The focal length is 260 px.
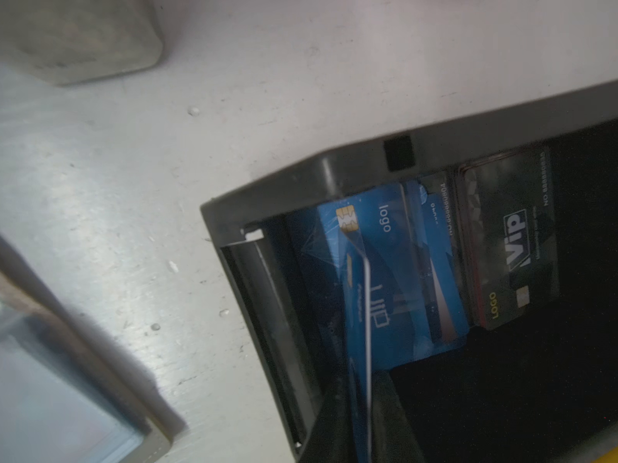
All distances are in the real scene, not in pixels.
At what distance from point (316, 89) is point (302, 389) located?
124mm

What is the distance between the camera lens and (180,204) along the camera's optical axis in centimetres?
12.7

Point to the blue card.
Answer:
[357, 320]

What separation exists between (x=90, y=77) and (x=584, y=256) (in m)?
0.235

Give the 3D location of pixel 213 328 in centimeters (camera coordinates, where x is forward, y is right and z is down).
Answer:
(13.3, -4.5, 4.5)

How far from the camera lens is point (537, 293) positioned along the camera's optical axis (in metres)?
0.132

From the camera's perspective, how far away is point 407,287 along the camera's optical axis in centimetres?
12.4

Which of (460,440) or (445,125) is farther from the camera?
(460,440)

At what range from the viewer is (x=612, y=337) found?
0.341 feet

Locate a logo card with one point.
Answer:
(389, 240)

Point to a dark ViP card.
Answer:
(511, 248)

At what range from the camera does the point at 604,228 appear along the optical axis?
0.348 ft

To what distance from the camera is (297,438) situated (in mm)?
98

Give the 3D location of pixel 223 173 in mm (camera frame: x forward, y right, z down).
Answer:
(127, -38, -25)

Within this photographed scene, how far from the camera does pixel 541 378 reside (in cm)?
10.1

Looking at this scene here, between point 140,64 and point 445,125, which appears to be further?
point 140,64

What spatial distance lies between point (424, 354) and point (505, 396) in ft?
0.126

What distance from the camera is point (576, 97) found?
60 mm

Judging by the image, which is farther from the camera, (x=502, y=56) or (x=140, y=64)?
(x=502, y=56)

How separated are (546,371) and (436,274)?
64 mm
